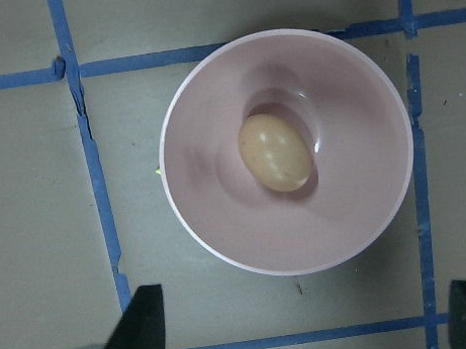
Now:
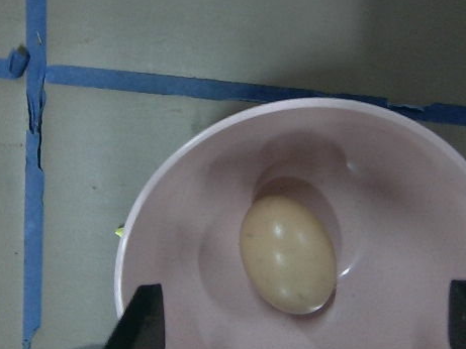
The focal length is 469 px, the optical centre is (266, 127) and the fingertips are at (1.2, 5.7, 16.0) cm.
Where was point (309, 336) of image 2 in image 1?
[305, 206]
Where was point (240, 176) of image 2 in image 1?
[229, 108]
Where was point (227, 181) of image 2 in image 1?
[222, 113]
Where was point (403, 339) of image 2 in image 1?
[367, 191]
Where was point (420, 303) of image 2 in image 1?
[372, 164]
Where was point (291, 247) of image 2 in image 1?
[274, 144]
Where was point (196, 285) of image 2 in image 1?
[220, 190]
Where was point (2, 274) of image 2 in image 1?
[85, 223]
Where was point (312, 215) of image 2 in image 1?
[283, 120]
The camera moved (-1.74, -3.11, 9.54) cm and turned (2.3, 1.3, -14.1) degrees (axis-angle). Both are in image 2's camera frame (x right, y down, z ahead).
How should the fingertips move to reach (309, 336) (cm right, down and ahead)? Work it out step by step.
Match in image 1: (305, 206)
Lens distortion: small
With the camera's turn undone = (305, 206) rotated by (-2.3, -1.3, 14.1) degrees = (272, 231)
Disparity in y = 231 - 336 = -105 px
Pixels from centre = 231 - 127 = 104 px
Depth = (focal length × move down - pixels from centre × move ahead) / disparity = (469 × (-3.11) - 104 × 9.54) / (-105) = (-1458.59 - 992.16) / (-105) = -2450.75 / (-105) = 23.3 cm
Right of the camera = (x - centre x) × depth / focal length = (309 - 266) × 23.3 / 469 = 2.1 cm
Down from the camera = (y - centre y) × depth / focal length = (336 - 127) × 23.3 / 469 = 10.4 cm
Offset = (right, down, depth) - fingertips = (2.1, 10.4, 23.3) - (1.2, 5.7, 16.0) = (0.9, 4.7, 7.3) cm
Is that point where the fingertips would close? no
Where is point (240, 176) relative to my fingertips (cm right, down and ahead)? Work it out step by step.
Match in image 1: (229, 108)
Lens distortion: small
With the camera's turn undone = (229, 108) rotated by (-2.3, -1.3, 14.1) degrees = (222, 117)
Disparity in y = 117 - 176 = -59 px
Pixels from centre = 117 - 127 = -10 px
Depth = (focal length × move down - pixels from centre × move ahead) / disparity = (469 × (-3.11) - (-10) × 9.54) / (-59) = (-1458.59 - (-95.4)) / (-59) = -1363.19 / (-59) = 23.1 cm
Right of the camera = (x - centre x) × depth / focal length = (240 - 266) × 23.1 / 469 = -1.3 cm
Down from the camera = (y - centre y) × depth / focal length = (176 - 127) × 23.1 / 469 = 2.4 cm
Offset = (right, down, depth) - fingertips = (-1.3, 2.4, 23.1) - (1.2, 5.7, 16.0) = (-2.5, -3.3, 7.1) cm
Is that point where the fingertips would close? no
